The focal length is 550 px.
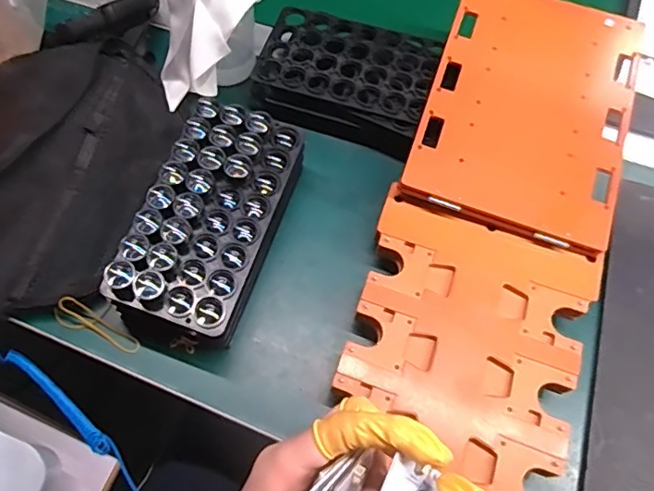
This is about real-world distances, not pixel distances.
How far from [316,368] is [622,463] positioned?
0.224 metres

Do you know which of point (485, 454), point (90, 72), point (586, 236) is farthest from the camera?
point (90, 72)

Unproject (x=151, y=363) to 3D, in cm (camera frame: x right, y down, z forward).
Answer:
(-14.5, 9.7, 43.5)

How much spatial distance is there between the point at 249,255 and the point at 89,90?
248 mm

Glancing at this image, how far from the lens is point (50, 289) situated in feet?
1.458

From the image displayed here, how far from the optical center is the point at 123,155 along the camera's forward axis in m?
0.500

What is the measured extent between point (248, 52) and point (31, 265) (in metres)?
0.288

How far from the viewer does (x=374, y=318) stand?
43.0 centimetres

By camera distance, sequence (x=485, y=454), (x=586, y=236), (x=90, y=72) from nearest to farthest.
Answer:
(x=485, y=454) < (x=586, y=236) < (x=90, y=72)

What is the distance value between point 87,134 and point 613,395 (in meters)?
0.489

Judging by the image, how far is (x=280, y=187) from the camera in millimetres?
448

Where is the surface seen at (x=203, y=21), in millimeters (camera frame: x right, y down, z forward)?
(-108, -195, 464)

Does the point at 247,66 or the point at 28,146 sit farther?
the point at 247,66

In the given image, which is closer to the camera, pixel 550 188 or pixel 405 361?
pixel 405 361

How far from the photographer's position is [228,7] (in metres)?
0.460

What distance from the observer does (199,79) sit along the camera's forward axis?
0.495 m

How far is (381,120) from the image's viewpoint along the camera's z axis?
50.4 cm

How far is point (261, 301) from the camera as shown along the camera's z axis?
463 mm

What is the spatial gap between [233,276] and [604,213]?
0.292 meters

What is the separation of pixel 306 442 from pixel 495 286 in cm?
23.5

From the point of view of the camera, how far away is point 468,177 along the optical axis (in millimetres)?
465

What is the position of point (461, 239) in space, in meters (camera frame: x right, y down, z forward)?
(0.105, -0.006, 0.464)

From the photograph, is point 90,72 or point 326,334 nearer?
point 326,334
